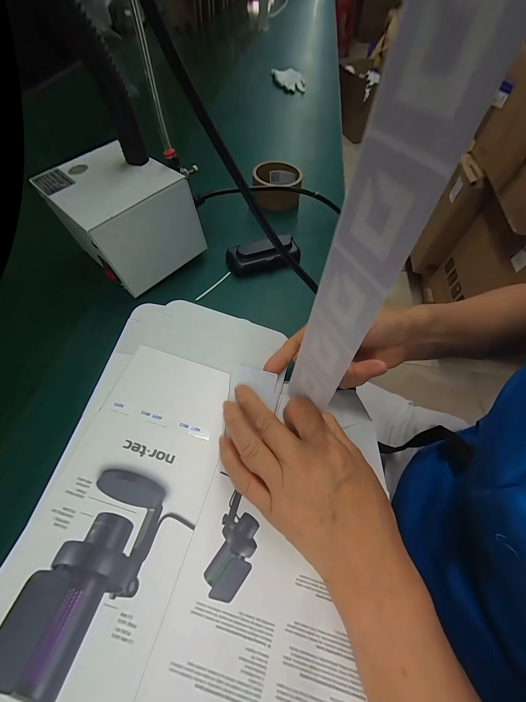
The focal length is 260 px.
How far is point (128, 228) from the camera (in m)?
0.300
